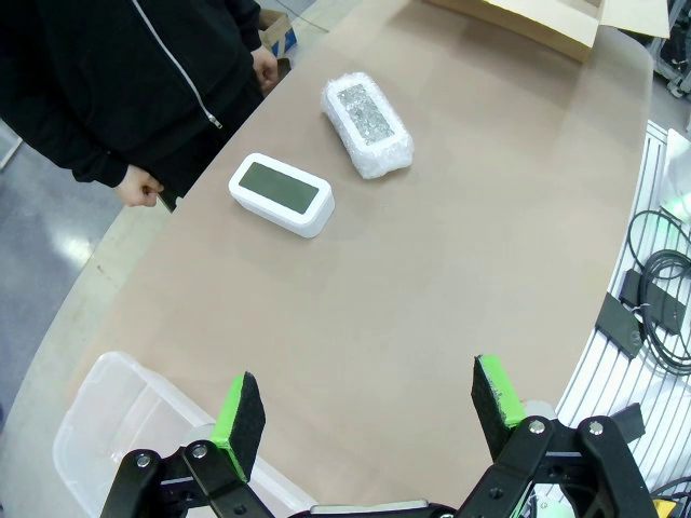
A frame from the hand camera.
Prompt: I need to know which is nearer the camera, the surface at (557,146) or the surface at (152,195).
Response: It looks like the surface at (557,146) is nearer.

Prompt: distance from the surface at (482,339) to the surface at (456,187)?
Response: About 20.7 centimetres, straight-line.

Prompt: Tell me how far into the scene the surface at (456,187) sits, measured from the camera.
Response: The depth is 51.2 centimetres.

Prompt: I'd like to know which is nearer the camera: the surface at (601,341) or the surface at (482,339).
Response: It's the surface at (482,339).

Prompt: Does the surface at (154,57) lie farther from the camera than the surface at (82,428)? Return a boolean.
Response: True

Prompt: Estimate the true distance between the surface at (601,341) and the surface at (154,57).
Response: Looks like 85.9 centimetres.

